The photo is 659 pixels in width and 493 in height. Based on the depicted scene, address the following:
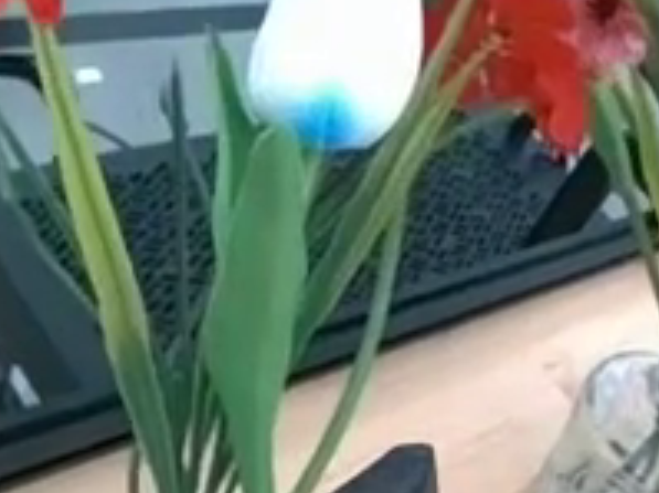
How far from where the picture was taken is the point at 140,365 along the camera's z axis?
0.734 ft

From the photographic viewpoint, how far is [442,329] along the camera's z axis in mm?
519

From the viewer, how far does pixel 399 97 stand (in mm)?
231

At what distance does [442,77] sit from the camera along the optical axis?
0.262 metres

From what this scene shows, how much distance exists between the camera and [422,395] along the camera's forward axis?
48.7cm

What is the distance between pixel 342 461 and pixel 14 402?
18.18 inches

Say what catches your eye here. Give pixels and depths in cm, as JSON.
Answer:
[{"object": "white tulip bud", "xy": [339, 38], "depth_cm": 22.8}]

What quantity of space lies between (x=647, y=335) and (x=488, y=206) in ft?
1.513

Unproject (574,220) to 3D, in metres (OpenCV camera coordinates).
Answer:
(0.156, -0.017, 0.667)

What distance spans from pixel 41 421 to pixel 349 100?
0.222 m

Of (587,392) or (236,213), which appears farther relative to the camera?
(587,392)

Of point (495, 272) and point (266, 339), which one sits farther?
point (495, 272)

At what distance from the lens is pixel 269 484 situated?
0.272 m

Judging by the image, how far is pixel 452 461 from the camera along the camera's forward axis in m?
0.468

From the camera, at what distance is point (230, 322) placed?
0.819 feet

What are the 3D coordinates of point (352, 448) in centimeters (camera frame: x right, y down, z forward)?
(1.1, 8.5, 45.5)

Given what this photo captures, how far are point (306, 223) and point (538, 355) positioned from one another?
0.980 feet

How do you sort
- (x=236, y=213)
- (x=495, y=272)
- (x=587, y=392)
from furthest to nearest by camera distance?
(x=495, y=272) > (x=587, y=392) > (x=236, y=213)
